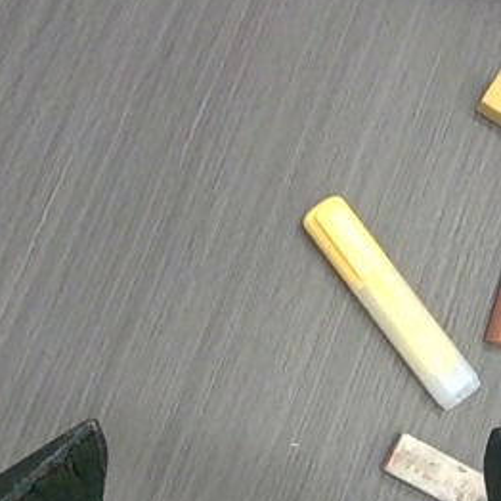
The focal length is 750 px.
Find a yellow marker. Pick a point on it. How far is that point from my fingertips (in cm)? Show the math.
Where the fingertips would meet: pixel (302, 438), depth ≈ 14.9 cm
Yellow marker: pixel (341, 236), depth ≈ 36.3 cm
Ahead = object depth - fingertip depth = 36.3 - 14.9 = 21.4 cm
Right of the fingertips ≈ 1.4 cm
Down from the fingertips ≈ -7.1 cm
Straight-line distance = sqrt(ahead^2 + right^2 + down^2) = sqrt(21.4^2 + 1.4^2 + (-7.1)^2) = 22.6 cm
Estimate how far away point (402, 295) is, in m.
0.361
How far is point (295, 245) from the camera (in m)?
0.376
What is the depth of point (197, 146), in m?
0.380
